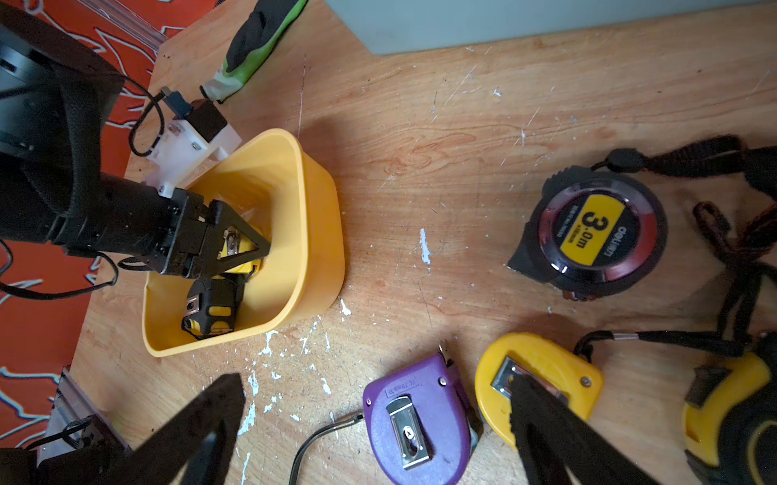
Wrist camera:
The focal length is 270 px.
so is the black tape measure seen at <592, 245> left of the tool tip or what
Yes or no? no
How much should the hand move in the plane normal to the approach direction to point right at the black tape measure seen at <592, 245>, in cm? right 10.5 centimeters / up 2.4 centimeters
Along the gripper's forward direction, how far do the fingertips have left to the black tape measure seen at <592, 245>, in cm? 5.8 centimeters
